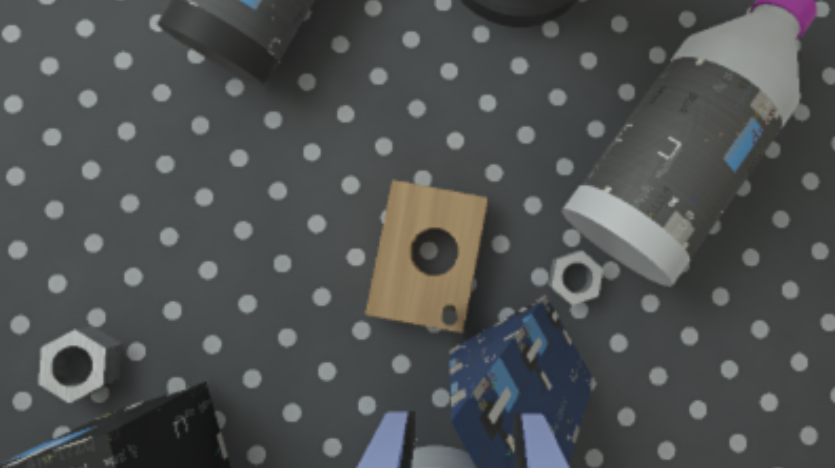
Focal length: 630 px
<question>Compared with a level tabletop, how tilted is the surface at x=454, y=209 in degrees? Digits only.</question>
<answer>0</answer>
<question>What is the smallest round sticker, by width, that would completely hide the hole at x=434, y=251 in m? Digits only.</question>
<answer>0.026</answer>
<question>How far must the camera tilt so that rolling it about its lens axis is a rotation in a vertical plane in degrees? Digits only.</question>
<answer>87</answer>
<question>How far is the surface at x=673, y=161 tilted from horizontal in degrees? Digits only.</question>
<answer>14</answer>
